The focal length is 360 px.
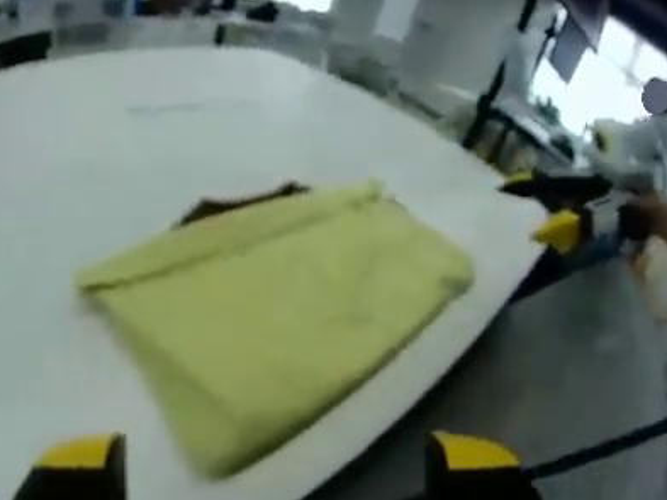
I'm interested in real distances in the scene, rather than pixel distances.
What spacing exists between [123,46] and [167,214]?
1840 millimetres

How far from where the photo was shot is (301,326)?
258 millimetres

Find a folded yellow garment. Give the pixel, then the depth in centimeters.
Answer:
(285, 316), 26.1 centimeters

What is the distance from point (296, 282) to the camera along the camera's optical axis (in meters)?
0.29

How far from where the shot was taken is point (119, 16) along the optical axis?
134.2 cm

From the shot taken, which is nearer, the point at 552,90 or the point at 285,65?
the point at 285,65

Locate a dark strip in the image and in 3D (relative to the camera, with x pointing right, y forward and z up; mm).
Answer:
[246, 202], at (-85, 350, 48)

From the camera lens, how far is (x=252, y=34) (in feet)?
7.72

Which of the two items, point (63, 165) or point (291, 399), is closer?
point (291, 399)

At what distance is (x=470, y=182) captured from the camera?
2.278 feet

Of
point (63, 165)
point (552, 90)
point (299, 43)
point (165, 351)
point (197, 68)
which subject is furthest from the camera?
point (552, 90)

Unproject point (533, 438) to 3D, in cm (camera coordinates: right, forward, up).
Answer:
(19.4, 26.3, -16.2)

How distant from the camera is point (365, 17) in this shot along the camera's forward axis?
3813mm

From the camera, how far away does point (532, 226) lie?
2.116 ft

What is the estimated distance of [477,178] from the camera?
72.9cm

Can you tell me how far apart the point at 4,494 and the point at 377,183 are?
496 mm

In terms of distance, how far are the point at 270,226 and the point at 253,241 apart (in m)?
0.03

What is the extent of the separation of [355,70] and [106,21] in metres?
2.60

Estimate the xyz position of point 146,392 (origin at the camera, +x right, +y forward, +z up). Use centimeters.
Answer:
(-11.3, 18.7, -8.7)
